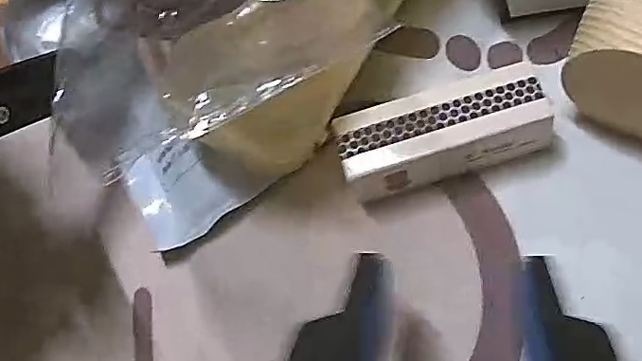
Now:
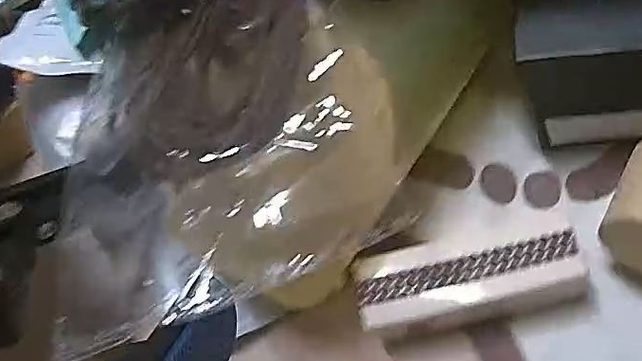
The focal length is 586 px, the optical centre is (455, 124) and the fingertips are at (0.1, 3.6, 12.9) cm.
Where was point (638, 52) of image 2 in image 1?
out of view
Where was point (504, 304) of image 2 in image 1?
[477, 151]
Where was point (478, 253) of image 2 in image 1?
[450, 101]
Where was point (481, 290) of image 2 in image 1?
[455, 135]
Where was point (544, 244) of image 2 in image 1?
[512, 90]
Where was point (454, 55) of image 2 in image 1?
out of view
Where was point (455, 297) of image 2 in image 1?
[432, 143]
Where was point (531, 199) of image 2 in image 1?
[495, 66]
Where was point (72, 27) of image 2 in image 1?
out of view
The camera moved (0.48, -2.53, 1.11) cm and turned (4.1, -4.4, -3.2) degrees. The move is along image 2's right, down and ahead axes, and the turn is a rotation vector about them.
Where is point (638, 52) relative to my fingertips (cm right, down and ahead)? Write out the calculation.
In image 1: out of view, so can't triangulate
Depth ≈ 12.1 cm
Right of the camera = (x − centre x) × depth / focal length = (638 − 455) × 12.1 / 586 = 3.8 cm
Down from the camera = (y − centre y) × depth / focal length = (52 − 124) × 12.1 / 586 = -1.5 cm
From the fingertips = (right, down, depth) − fingertips = (3.8, -1.5, 12.1) − (0.1, 3.6, 12.9) = (3.7, -5.1, -0.8) cm
If I closed now, would that point be between the fingertips? no
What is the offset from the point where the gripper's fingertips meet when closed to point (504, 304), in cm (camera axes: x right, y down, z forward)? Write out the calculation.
In image 1: (477, 151)
Lens distortion: small
Without the rotation = (477, 151) rotated by (-4.1, 4.4, 3.2) degrees = (520, 196)
Parallax in y = 196 − 304 = -108 px
Pixels from centre = 196 − 124 = 72 px
Depth = (focal length × move down − pixels from centre × move ahead) / parallax = (586 × (-2.53) − 72 × 1.11) / (-108) = (-1482.58 − 79.92) / (-108) = -1562.5 / (-108) = 14.5 cm
Right of the camera ≈ 1.2 cm
Down from the camera ≈ 4.6 cm
From the fingertips = (right, down, depth) − fingertips = (1.2, 4.6, 14.5) − (0.1, 3.6, 12.9) = (1.1, 1.0, 1.6) cm
If I closed now, would that point be between the fingertips? maybe
